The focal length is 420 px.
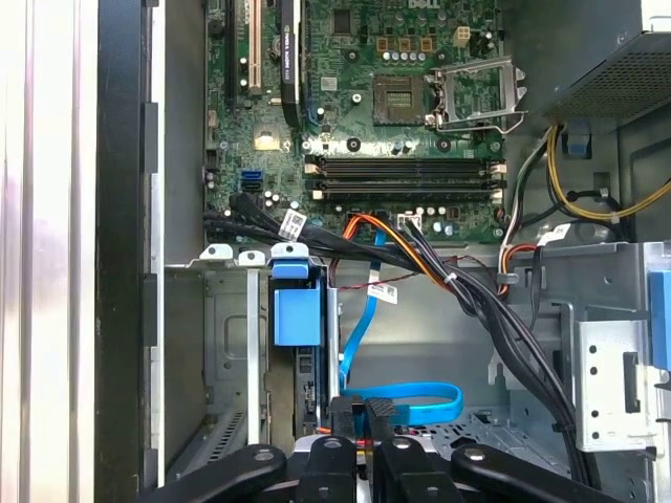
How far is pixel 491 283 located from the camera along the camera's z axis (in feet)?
1.125

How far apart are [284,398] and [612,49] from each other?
0.255 metres

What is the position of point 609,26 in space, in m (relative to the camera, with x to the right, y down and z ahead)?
(0.153, -0.128, 0.228)

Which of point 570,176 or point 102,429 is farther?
point 570,176

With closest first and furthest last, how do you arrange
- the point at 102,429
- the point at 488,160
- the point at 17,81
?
1. the point at 102,429
2. the point at 488,160
3. the point at 17,81

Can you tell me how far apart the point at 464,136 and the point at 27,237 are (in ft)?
1.232

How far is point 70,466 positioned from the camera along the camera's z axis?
338mm

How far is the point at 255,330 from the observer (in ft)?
0.643

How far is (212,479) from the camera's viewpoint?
9.4cm

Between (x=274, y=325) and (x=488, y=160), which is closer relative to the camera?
(x=274, y=325)

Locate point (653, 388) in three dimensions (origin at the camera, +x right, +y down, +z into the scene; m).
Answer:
(0.152, 0.062, 0.195)

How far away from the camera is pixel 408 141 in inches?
13.32

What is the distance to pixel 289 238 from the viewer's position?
0.889 feet

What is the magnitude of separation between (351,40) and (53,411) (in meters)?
0.395

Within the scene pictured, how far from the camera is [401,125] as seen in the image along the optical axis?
34.1 cm

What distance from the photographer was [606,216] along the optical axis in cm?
29.9

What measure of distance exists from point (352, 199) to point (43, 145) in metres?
0.268

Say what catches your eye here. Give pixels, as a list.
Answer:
- blue flat cable (410, 391)
